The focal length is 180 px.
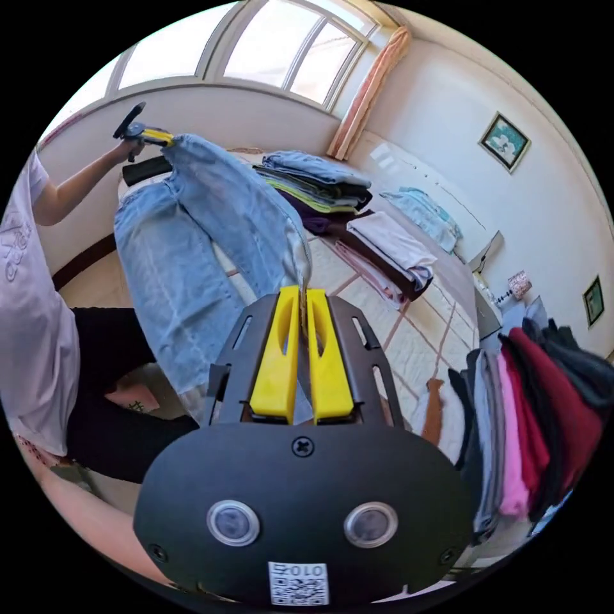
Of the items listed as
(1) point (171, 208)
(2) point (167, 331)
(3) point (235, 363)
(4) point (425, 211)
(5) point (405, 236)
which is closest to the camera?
(3) point (235, 363)

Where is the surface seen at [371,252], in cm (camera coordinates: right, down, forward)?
(20.4, -18.6, 50.8)

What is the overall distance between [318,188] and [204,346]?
1.865 ft

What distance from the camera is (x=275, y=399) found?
0.062 m

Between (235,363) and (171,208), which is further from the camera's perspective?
(171,208)

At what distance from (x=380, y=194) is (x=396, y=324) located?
1.487 m

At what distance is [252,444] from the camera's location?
0.145 ft

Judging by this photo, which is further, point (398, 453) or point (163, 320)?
point (163, 320)

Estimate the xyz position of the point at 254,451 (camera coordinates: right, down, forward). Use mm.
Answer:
(-15, 41, 43)

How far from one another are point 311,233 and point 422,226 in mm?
1311

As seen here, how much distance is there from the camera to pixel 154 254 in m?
0.353

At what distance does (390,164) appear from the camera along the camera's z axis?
1.472m

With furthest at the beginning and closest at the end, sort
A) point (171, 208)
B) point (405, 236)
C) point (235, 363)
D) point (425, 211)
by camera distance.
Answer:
point (425, 211), point (405, 236), point (171, 208), point (235, 363)

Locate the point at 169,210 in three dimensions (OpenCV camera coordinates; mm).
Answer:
(-420, -315, 401)

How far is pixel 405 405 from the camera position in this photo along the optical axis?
1.241ft

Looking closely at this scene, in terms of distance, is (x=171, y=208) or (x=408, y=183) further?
(x=408, y=183)

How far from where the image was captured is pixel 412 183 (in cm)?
142.9

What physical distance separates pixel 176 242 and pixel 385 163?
2267 millimetres

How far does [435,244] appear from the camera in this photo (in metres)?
1.211

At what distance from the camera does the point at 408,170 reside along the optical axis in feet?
4.571

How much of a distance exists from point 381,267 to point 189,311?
527mm

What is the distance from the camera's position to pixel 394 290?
539 millimetres

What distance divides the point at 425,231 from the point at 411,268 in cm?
126.9
